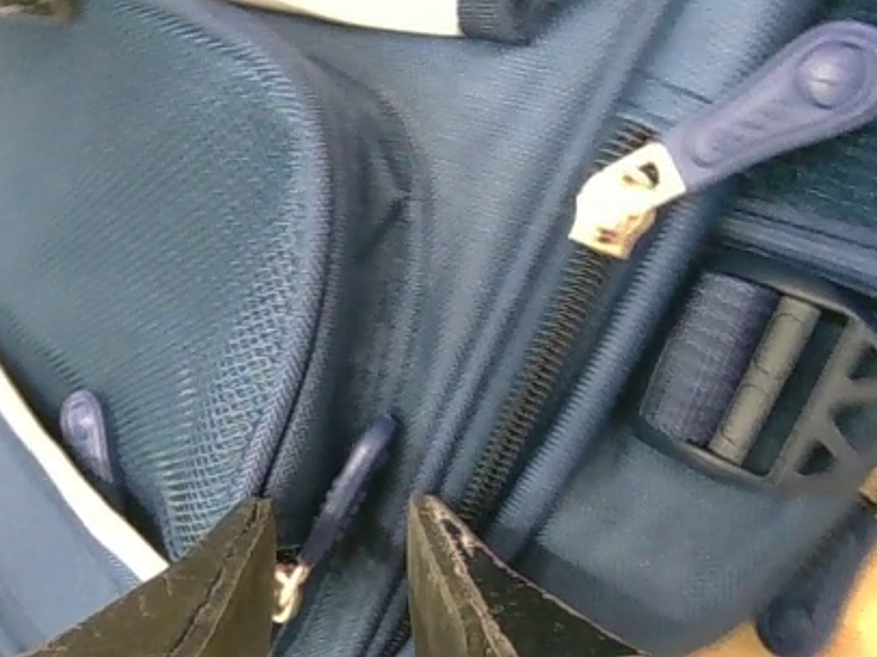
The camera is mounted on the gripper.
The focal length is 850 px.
How far must I translate sideways so my jaws align with the small metal zip slider at [837, 74]? Give it in centimetres. Tell me briefly.
Answer:
Maybe 5.9 cm to the right.
how much left or right till im lined up with the bag at [236, 247]
Give it in centimetres. Tell me briefly.
Answer:
Around 1.7 cm to the left.
How far ahead along the tool axis is the small metal zip slider at [837, 74] from the TCP? Give it in centimetres. Tell me briefly.
Answer:
Around 1.2 cm forward.
Looking down the gripper's axis, how far ahead of the tips is the bag at [236, 247]? Give it in centimetres. Tell me briefly.
Answer:
3.4 cm in the pointing direction.
